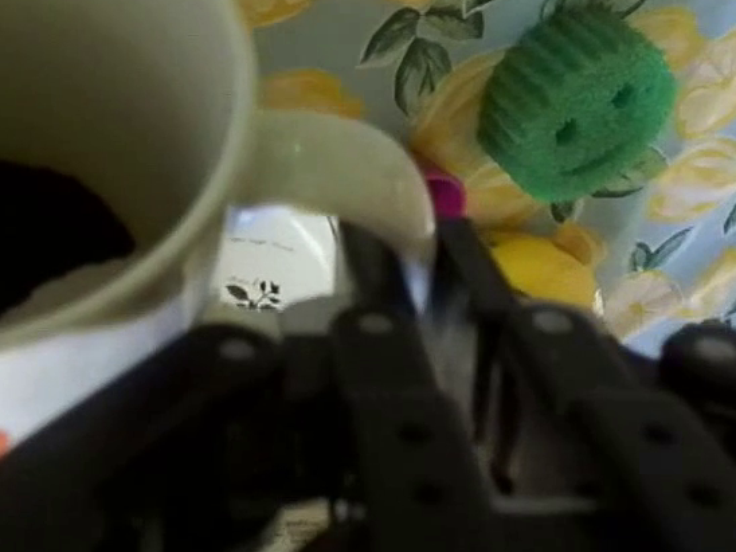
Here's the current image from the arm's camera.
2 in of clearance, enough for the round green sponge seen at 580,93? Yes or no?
no

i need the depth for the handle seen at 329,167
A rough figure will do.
6 in

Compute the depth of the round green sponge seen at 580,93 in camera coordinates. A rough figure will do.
18 in

